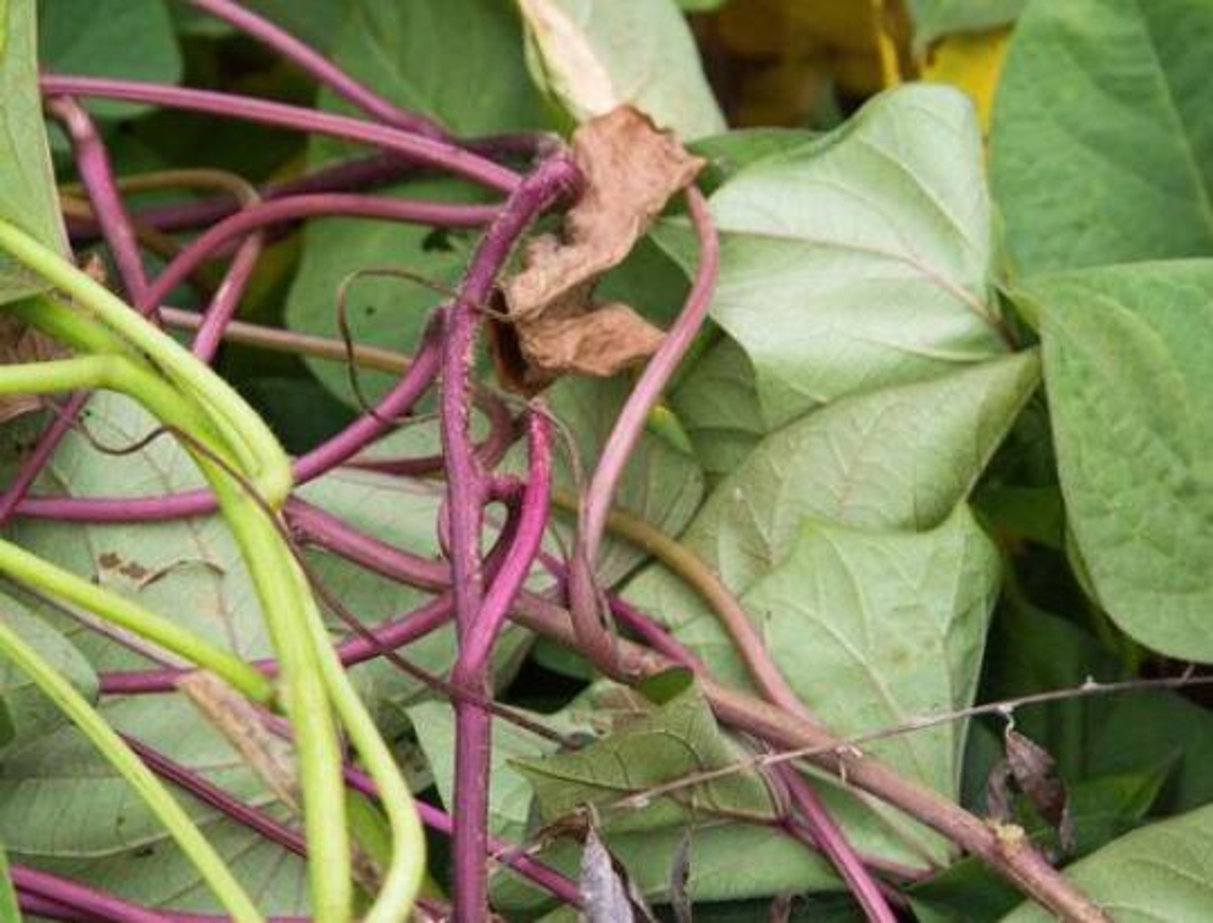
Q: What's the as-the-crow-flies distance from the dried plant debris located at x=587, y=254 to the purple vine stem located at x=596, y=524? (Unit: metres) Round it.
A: 0.05
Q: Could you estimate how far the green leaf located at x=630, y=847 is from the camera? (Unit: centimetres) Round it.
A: 58
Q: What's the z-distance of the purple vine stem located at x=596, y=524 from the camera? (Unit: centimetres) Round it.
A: 59
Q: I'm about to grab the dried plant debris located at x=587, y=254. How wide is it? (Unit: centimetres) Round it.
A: 3
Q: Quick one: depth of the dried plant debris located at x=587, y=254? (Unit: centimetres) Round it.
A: 60
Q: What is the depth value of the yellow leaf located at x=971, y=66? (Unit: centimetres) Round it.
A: 72
